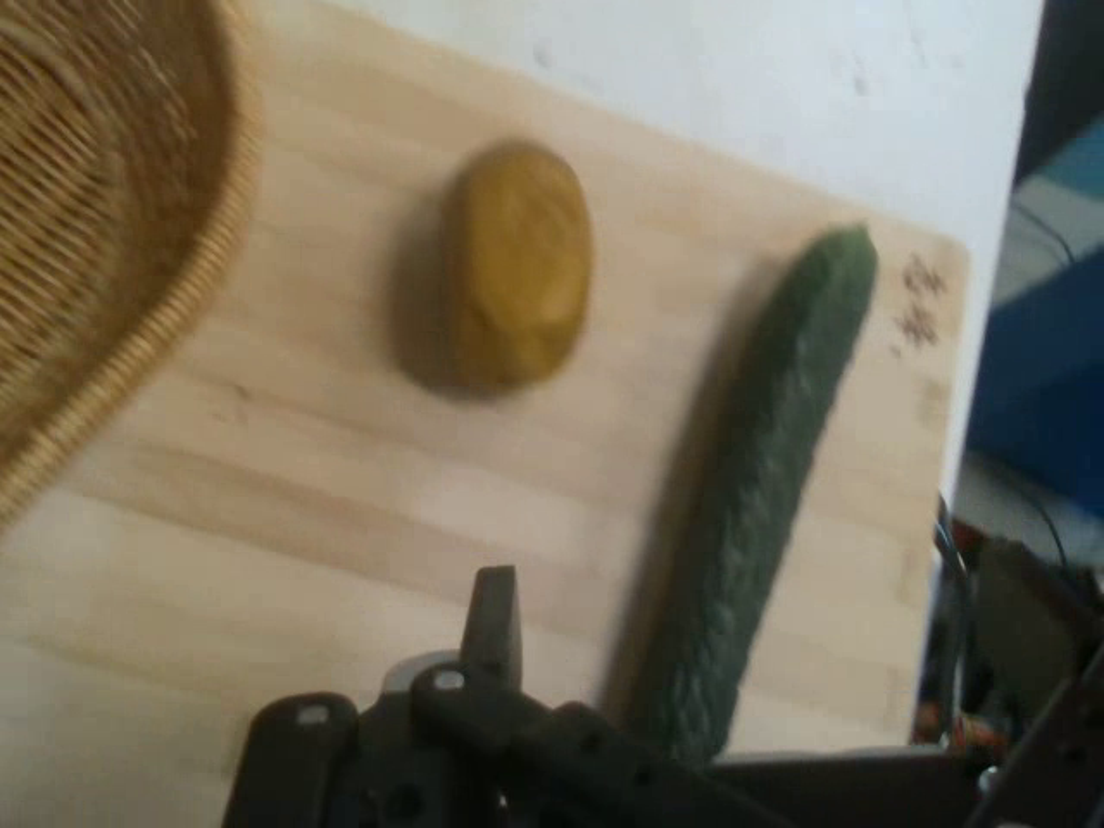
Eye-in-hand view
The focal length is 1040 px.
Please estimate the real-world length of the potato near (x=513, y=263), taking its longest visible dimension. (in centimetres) 8.6 centimetres
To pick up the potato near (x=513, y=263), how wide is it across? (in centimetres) 5.1 centimetres
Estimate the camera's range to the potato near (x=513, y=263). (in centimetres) 33.4 centimetres
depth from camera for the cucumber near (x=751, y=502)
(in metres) 0.350 metres
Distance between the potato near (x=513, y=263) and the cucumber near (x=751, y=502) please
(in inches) 4.4 inches
